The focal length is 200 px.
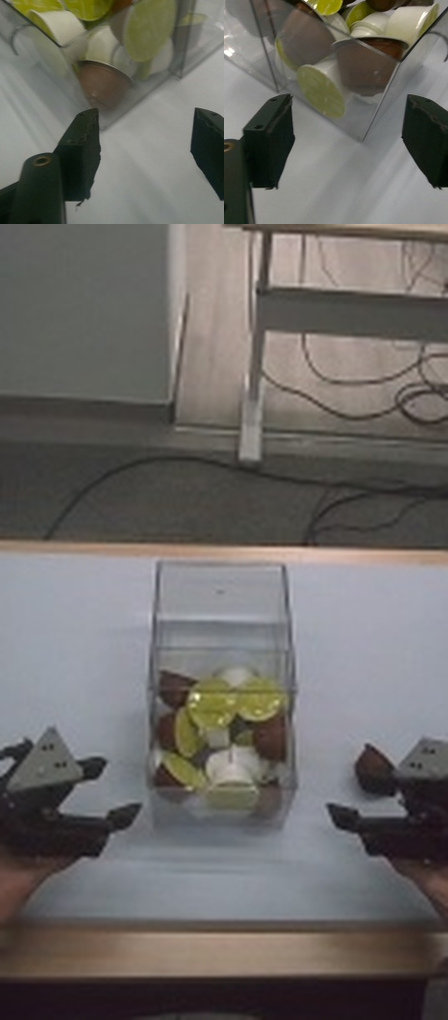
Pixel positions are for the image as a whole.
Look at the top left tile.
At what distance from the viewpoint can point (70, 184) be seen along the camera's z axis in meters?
0.077

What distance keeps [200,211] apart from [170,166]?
0.038 m

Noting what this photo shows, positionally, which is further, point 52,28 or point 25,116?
point 25,116

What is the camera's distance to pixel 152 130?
7.20 inches

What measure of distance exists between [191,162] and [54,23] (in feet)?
0.491

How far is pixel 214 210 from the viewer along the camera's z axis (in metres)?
0.138

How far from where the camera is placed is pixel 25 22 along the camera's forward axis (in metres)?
0.130

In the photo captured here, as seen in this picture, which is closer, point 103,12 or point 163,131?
point 163,131

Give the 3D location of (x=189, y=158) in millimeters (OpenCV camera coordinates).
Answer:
(64, 38, 162)

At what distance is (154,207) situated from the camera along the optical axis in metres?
0.145

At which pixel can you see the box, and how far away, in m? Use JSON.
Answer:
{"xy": [211, 32], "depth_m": 0.250}

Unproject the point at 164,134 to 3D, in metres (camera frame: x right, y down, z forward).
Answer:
(0.047, 0.020, 0.178)

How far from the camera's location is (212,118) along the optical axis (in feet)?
0.277

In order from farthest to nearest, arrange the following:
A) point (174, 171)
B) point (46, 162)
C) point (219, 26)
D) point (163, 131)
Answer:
point (219, 26), point (163, 131), point (174, 171), point (46, 162)

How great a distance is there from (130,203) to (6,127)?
0.464 ft

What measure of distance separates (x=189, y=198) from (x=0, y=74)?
0.252 meters

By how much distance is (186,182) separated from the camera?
0.497ft

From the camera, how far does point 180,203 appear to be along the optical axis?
144 millimetres
